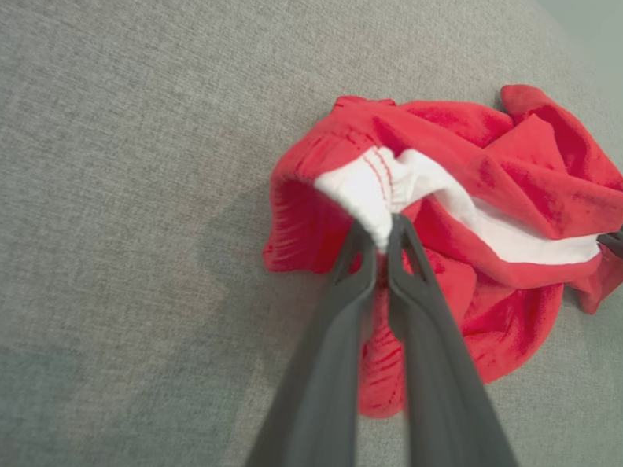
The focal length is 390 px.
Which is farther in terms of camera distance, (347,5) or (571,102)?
(571,102)

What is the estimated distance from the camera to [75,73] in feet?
0.467

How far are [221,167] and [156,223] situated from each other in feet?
0.107

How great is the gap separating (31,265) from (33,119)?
0.048m

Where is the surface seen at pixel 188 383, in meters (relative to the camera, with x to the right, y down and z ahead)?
(-0.044, 0.055, 0.152)

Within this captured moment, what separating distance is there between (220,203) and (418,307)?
0.348 feet

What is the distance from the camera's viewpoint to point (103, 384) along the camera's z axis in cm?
14.1

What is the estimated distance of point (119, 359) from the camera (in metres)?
0.143

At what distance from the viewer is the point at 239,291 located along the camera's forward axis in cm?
16.0

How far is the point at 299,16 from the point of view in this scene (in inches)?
7.37

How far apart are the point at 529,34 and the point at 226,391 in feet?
1.199

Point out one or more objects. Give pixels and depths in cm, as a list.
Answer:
- garment (496, 170): 14.8 cm

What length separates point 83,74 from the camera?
14.4cm

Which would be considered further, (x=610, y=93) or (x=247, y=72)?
(x=610, y=93)

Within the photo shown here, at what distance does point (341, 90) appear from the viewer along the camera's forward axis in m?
0.192

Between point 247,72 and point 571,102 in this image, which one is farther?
point 571,102

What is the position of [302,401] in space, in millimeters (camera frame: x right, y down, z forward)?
(-1, 25, 60)

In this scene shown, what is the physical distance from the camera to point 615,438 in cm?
27.9
